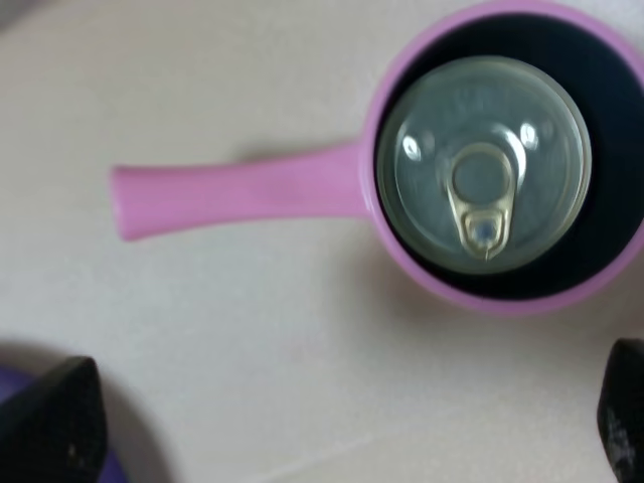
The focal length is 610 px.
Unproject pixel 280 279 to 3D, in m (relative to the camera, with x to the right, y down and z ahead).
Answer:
(-0.018, 0.014, 0.239)

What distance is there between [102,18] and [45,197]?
0.073 m

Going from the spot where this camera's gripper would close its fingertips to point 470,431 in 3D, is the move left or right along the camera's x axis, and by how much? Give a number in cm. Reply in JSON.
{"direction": "right", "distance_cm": 5.1}

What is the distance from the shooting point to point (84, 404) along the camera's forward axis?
11.0cm

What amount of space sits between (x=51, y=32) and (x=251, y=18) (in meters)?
0.078

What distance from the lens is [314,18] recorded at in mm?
231

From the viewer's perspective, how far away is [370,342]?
0.775ft

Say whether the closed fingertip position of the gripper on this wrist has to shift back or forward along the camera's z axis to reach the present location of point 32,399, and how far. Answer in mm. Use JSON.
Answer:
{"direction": "back", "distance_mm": 26}

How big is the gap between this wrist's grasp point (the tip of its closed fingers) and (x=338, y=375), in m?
0.115

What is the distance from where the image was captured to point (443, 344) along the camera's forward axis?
23.5 cm

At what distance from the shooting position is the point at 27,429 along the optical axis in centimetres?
9.1

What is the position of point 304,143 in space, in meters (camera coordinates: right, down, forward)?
(-0.008, -0.038, 0.233)

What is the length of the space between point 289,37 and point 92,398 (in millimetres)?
161

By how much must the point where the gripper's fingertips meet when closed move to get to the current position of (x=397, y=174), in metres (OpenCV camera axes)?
(0.021, -0.054, 0.083)

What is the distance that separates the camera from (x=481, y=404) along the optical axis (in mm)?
234

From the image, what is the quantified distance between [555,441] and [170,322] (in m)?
0.154

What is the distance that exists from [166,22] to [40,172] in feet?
0.248

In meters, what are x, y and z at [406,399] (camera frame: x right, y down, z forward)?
(0.031, 0.060, 0.235)

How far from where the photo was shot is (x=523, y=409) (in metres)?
0.233

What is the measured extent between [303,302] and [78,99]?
0.385ft

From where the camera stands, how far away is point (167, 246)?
240 mm

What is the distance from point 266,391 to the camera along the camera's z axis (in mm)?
238
